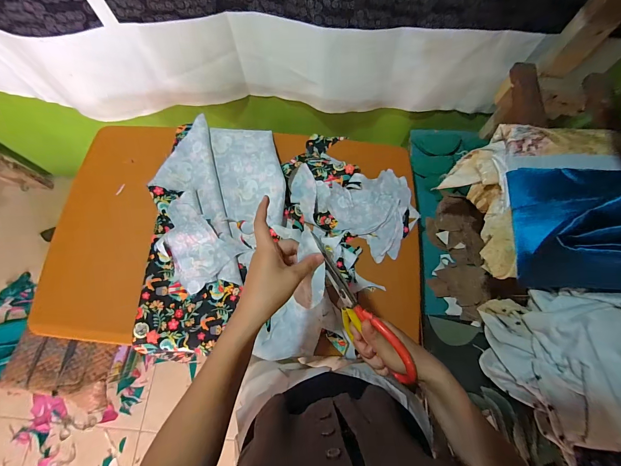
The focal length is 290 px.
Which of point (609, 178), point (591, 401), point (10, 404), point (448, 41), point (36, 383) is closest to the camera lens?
point (591, 401)

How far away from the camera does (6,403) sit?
1096 mm

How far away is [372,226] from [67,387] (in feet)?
3.468

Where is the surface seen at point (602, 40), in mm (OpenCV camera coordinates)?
(527, -348, 514)

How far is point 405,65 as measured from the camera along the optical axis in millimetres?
681

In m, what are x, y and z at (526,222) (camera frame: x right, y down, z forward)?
(0.315, -0.015, 0.411)

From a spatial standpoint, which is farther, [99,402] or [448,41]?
[99,402]

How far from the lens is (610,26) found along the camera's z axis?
0.488 meters

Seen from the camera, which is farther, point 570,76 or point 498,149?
point 570,76

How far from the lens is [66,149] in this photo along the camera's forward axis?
1.407m

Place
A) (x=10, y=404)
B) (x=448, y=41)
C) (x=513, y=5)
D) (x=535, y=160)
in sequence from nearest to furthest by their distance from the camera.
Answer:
(x=535, y=160) < (x=513, y=5) < (x=448, y=41) < (x=10, y=404)

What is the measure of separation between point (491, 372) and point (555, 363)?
112 millimetres

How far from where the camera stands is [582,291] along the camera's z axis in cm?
36.8

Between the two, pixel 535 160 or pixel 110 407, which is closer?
pixel 535 160

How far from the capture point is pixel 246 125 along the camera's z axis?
0.907 metres

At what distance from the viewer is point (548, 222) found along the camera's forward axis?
1.311 feet

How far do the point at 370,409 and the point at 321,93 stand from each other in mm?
731

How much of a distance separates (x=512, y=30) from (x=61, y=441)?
1857mm

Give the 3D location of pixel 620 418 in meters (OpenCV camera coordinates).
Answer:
(0.338, 0.202, 0.302)

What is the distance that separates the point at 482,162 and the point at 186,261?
578 mm

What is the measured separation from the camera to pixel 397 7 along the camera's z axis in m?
0.550

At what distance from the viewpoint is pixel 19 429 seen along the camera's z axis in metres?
1.076

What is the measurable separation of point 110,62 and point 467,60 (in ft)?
2.682
